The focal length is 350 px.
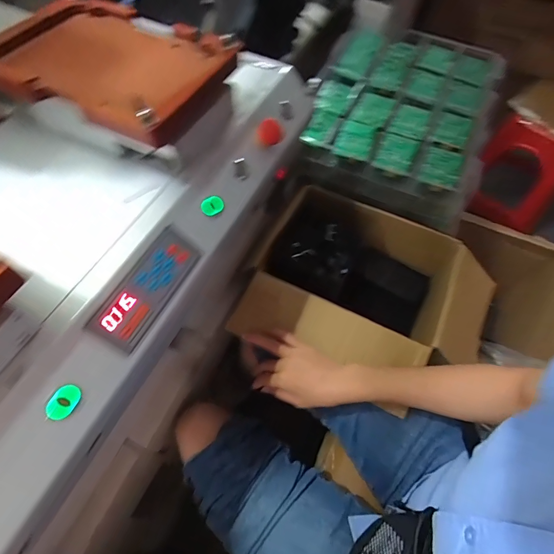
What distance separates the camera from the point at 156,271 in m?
0.312

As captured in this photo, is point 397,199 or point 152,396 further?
point 397,199

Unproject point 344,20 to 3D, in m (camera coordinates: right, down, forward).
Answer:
(0.157, -0.592, 0.804)

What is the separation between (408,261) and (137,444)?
1.885 feet

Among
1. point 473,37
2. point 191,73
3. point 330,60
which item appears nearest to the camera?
point 191,73

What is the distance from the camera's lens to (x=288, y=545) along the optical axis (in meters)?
0.459

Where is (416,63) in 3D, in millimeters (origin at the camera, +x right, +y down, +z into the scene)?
(294, -451, 737)

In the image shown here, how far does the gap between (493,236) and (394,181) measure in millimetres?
500

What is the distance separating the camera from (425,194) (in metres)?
0.606

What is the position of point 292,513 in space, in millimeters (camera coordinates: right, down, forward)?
(22, 326, 480)

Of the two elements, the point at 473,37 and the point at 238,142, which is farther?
the point at 473,37

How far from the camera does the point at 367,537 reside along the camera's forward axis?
0.407 meters

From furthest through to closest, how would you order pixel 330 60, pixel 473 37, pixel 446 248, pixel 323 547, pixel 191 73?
pixel 473 37 → pixel 330 60 → pixel 446 248 → pixel 323 547 → pixel 191 73

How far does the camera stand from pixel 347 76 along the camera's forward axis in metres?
0.701

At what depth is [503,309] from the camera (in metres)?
1.068

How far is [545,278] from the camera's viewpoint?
0.986 meters

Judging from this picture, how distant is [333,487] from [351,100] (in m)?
0.683

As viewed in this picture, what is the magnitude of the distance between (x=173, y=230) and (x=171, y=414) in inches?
15.50

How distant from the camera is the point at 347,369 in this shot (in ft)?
1.568

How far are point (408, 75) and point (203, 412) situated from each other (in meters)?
0.767

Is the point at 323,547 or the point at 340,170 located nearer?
the point at 323,547

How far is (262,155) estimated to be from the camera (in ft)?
1.404

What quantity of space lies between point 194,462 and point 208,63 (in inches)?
21.27
